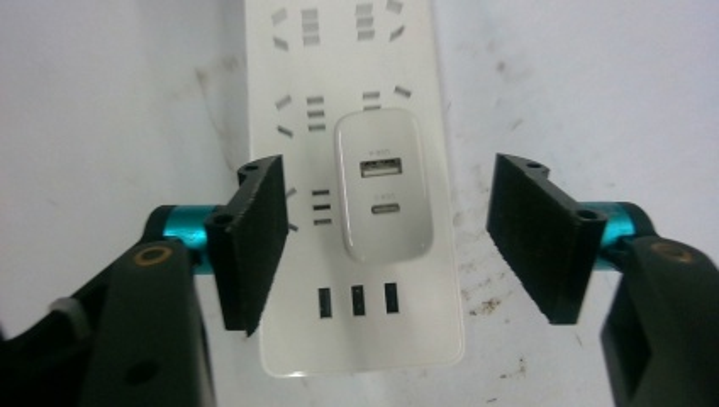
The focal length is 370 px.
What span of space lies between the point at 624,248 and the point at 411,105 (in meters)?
0.108

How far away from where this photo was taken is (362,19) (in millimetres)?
170

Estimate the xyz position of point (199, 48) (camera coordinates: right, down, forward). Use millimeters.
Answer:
(-88, -86, 203)

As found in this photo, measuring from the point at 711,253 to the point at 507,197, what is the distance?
155mm

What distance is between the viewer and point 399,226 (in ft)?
0.518

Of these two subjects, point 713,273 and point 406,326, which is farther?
point 406,326

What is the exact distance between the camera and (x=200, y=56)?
0.202 metres

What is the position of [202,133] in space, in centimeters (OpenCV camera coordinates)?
(-8.4, -3.7, 19.7)

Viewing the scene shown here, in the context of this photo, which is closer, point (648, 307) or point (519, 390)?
point (648, 307)

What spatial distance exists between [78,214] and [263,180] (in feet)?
0.523

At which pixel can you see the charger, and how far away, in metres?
(384,187), 0.160 metres

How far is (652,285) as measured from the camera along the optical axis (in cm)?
6.3

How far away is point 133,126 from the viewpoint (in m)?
0.199

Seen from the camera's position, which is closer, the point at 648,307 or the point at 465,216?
the point at 648,307

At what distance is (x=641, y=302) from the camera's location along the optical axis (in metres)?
0.064

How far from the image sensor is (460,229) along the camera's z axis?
18.6 centimetres

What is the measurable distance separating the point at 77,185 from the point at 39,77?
6.7 centimetres

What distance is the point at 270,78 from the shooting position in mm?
169
